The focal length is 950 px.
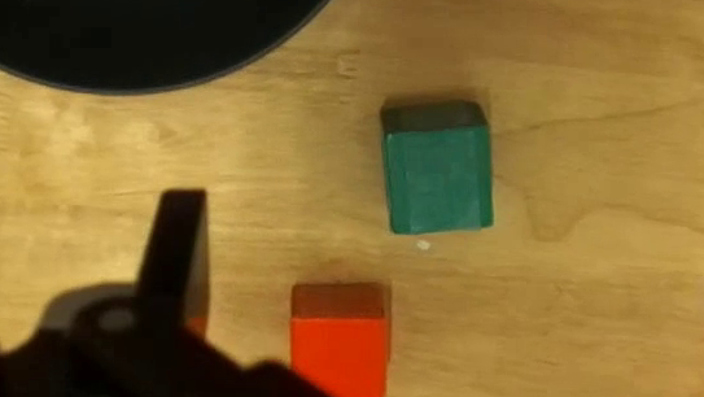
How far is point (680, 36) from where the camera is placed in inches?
13.89

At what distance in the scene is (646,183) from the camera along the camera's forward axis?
37.5 cm

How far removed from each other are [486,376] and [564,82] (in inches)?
5.10

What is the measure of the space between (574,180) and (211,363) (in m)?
0.288

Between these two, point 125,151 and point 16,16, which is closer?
point 16,16

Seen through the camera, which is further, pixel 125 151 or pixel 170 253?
pixel 125 151

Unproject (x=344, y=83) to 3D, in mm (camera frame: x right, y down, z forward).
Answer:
(-3, -43, 356)

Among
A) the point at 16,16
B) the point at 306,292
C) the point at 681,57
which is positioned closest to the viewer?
the point at 16,16

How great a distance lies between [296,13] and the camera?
0.933ft

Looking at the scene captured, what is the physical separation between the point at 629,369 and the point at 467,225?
0.368 feet

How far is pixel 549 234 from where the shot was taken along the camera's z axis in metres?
0.382

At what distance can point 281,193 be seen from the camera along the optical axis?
37.3cm

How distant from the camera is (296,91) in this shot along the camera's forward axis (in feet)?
1.172

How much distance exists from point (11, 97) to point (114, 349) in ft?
0.898

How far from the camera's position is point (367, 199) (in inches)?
14.75

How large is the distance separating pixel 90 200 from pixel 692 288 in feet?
0.799

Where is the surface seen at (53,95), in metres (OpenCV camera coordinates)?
(-0.114, -0.039, 0.355)

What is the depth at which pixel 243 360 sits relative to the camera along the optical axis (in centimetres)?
40.1

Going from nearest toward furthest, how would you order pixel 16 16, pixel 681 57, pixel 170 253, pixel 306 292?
pixel 170 253 → pixel 16 16 → pixel 681 57 → pixel 306 292

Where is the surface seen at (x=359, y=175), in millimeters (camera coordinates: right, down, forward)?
(3, -9, 371)

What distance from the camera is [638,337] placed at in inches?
15.80
